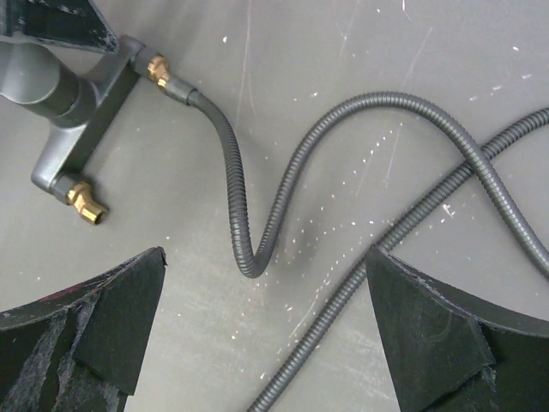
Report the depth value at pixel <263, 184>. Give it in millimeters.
Around 319 millimeters.

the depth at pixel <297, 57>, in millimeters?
Around 334 millimeters.

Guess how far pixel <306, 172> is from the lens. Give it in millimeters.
Around 315 millimeters.

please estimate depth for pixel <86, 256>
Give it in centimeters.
Around 33.3 centimeters.

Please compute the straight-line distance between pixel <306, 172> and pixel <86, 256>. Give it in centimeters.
Around 23.3 centimeters.

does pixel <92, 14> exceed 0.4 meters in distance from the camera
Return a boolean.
False

